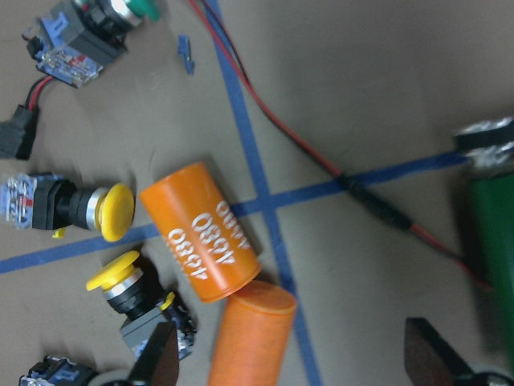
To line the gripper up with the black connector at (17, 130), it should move 17.7 cm left and 9.0 cm up.
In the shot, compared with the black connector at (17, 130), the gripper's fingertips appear lower.
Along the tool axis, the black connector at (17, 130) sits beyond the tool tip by 10.0 cm.
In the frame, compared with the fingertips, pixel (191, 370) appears lower.
